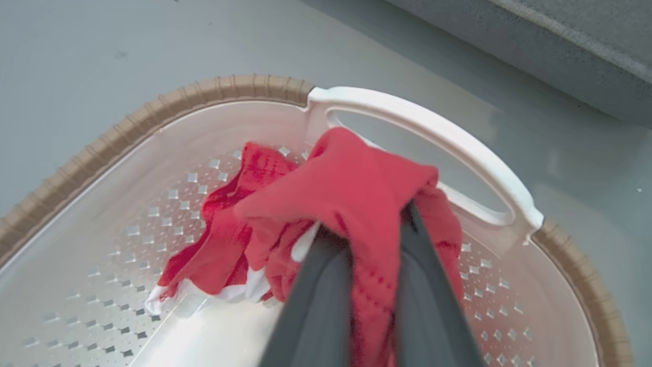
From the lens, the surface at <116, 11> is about 14.9 inches away.
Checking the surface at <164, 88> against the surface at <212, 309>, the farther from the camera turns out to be the surface at <164, 88>.
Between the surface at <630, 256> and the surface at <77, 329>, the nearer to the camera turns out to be the surface at <77, 329>.
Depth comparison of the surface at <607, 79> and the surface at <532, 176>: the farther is the surface at <532, 176>.
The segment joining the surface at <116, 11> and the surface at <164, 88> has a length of 4.4 inches.
